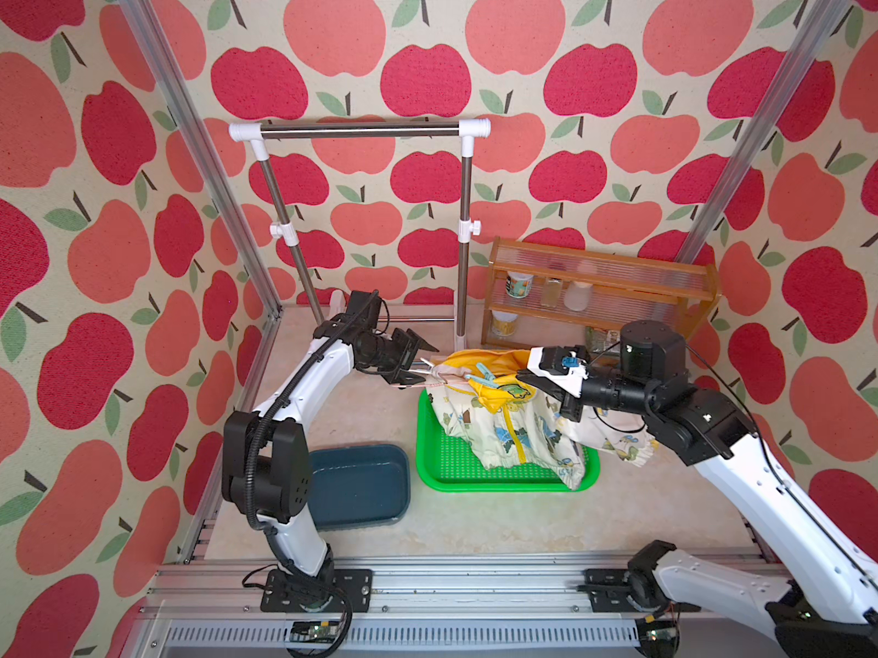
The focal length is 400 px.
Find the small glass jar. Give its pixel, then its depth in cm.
(552, 285), 97.0 cm
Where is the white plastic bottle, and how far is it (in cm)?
(578, 294), 100.8 cm
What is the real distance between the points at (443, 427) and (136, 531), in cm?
59.5
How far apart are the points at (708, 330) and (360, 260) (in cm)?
93.6
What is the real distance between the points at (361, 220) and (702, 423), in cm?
88.6
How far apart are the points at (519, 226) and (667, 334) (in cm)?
67.5
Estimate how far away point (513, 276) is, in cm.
99.8
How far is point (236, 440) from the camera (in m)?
0.47
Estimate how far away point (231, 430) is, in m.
0.47
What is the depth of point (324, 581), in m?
0.66
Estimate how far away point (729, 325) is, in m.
0.96
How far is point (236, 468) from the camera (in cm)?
47.9
